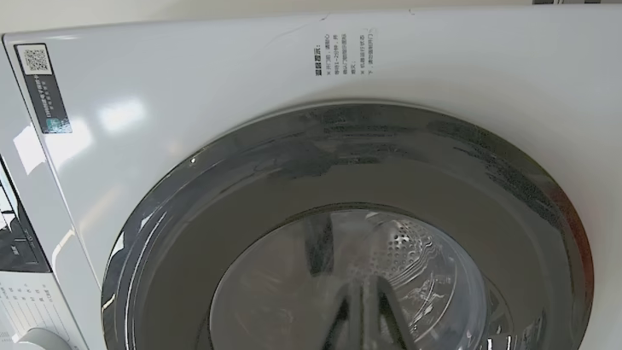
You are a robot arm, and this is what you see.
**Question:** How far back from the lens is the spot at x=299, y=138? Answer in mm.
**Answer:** 299

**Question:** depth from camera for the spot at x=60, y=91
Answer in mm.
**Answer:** 312

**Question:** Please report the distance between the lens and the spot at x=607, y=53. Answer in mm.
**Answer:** 302

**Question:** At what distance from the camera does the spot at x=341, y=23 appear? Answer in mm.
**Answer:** 292

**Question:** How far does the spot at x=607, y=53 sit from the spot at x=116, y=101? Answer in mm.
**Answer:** 365

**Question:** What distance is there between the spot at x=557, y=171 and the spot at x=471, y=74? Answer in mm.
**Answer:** 124

